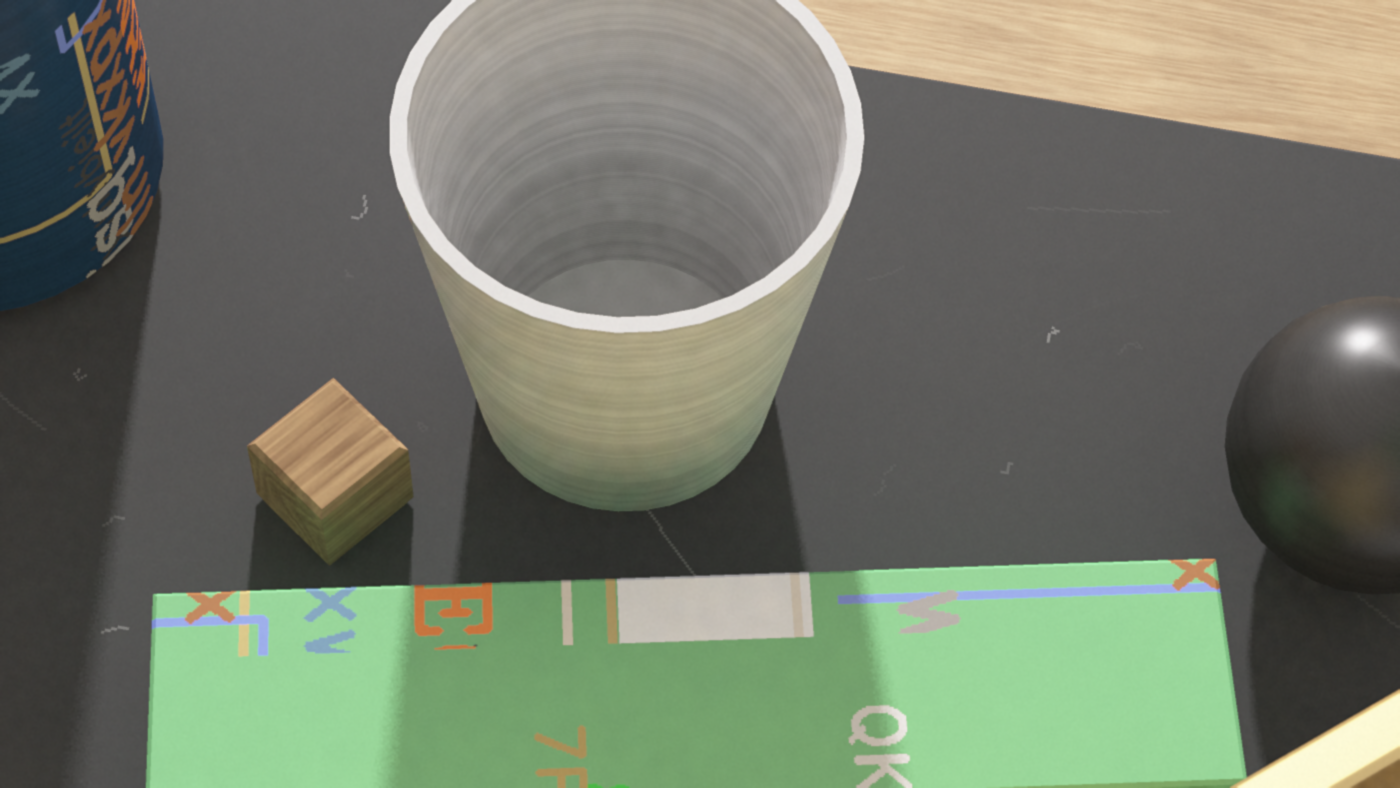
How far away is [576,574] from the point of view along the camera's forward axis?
63.1cm

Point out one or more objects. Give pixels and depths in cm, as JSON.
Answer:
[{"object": "cup", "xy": [625, 221], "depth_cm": 65.2}]

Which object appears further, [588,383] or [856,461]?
[856,461]

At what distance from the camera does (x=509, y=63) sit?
0.605 meters

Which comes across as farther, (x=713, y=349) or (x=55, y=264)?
(x=55, y=264)

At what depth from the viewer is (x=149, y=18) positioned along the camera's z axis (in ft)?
2.273

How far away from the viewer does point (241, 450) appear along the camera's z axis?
642 millimetres

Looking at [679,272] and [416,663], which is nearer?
[416,663]

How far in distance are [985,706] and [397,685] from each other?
105mm

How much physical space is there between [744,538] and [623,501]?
2.5 cm

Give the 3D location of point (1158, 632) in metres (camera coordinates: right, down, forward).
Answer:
(0.083, 0.043, 0.588)

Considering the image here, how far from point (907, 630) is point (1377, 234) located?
15.5 centimetres

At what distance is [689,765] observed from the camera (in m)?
0.573

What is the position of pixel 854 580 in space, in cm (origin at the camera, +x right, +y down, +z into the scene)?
(2.8, 3.4, 59.2)

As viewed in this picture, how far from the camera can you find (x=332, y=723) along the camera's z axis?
575 millimetres

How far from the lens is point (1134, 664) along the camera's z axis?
1.918ft

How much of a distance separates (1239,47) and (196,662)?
3.923ft

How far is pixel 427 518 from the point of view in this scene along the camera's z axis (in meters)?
0.636
